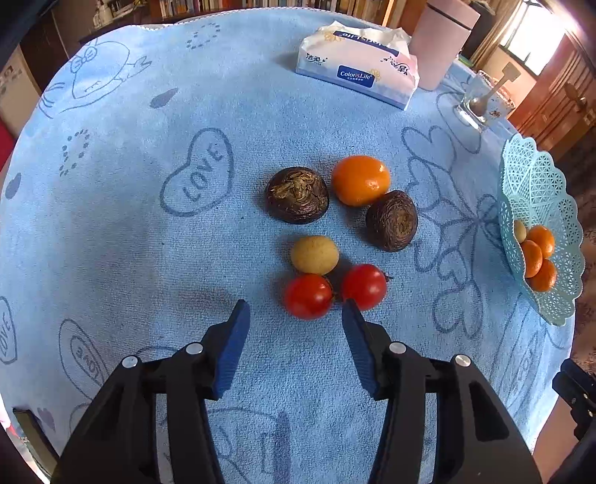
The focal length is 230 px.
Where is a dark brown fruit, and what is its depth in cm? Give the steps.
Location: (297, 195)
Edge pixels: (265, 195), (329, 195)
Span in the image = 329 - 265 = 64 px
Physical span: about 4.1 cm
Distance = focal length * physical span / span in the image = 230 * 4.1 / 64 = 14.7 cm
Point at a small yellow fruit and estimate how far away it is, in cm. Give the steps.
Location: (315, 255)
Edge pixels: (290, 255), (339, 255)
Span in the image = 339 - 290 = 49 px
Physical span: about 2.9 cm
Distance = focal length * physical span / span in the image = 230 * 2.9 / 49 = 13.6 cm
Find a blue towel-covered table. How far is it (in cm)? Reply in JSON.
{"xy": [111, 231], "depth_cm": 13.8}
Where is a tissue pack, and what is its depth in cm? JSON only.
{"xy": [357, 63], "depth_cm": 16.6}
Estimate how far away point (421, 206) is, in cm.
16.6
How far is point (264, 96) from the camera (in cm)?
18.4
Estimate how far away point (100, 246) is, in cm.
13.3
